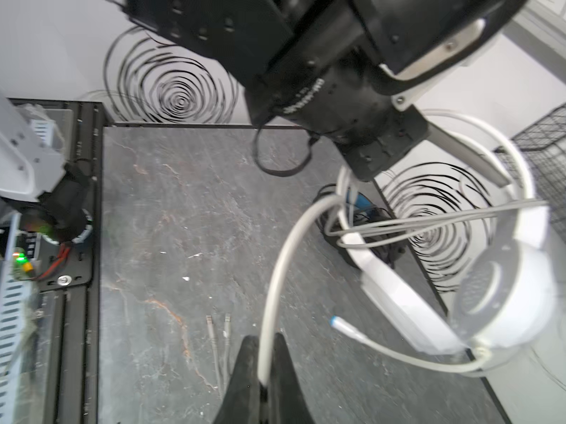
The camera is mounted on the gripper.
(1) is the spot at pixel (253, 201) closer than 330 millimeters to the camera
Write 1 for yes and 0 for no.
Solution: 0
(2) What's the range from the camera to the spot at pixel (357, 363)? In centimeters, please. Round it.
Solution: 47 centimeters
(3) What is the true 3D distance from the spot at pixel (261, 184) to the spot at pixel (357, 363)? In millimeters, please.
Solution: 407 millimeters
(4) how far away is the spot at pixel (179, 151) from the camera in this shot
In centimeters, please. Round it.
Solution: 55 centimeters
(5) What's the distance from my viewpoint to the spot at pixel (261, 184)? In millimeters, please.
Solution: 594 millimeters
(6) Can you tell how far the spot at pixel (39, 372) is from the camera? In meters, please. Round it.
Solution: 0.30 meters
